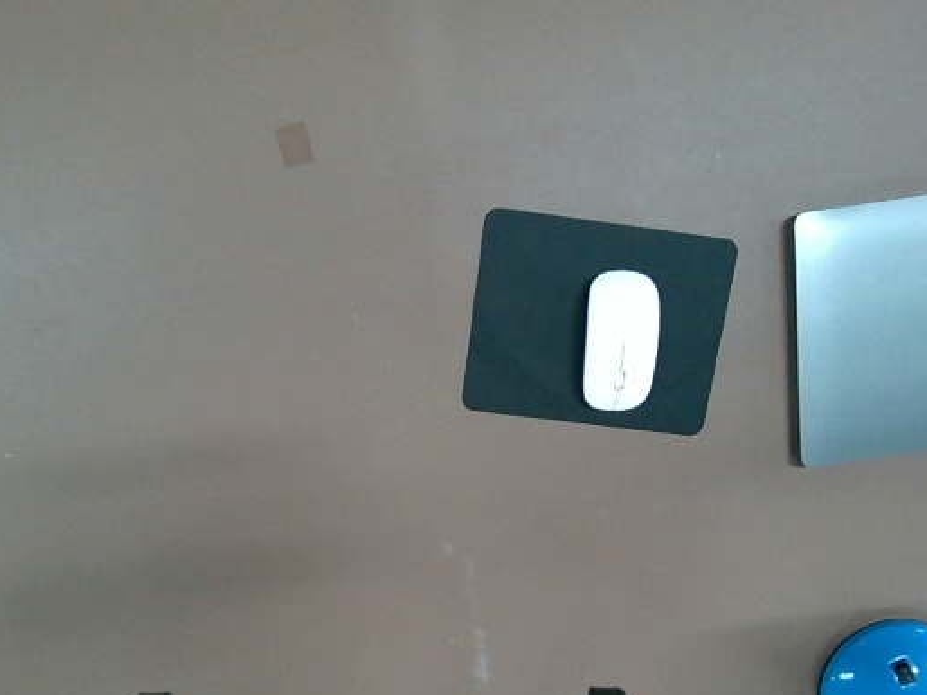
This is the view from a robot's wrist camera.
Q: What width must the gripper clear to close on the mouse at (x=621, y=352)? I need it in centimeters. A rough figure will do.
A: approximately 6 centimeters
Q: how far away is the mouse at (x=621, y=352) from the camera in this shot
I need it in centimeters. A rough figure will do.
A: approximately 56 centimeters
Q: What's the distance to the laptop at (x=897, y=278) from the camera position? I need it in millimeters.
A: approximately 565 millimeters
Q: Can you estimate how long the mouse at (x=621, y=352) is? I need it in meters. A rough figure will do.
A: approximately 0.11 meters
